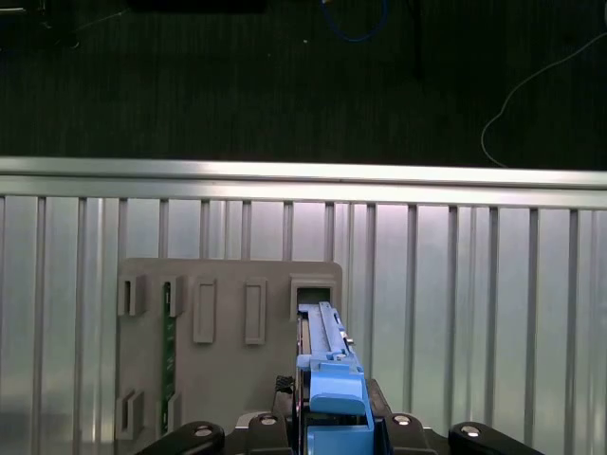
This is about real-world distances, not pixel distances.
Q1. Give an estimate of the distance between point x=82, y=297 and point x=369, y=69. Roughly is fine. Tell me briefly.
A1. Straight line: 109cm.

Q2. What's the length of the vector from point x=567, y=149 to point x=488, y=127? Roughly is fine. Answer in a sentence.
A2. I'd say 27cm.

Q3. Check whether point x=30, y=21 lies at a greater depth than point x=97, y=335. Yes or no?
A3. Yes.

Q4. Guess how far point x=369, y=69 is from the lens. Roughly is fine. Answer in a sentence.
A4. I'd estimate 118cm.

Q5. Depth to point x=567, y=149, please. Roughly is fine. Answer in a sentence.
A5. It's 119cm away.

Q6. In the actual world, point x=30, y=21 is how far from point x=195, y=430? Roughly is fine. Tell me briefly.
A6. Just about 153cm.

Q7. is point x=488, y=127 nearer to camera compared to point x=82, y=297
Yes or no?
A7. No.

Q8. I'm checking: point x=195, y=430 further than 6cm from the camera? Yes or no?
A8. Yes.

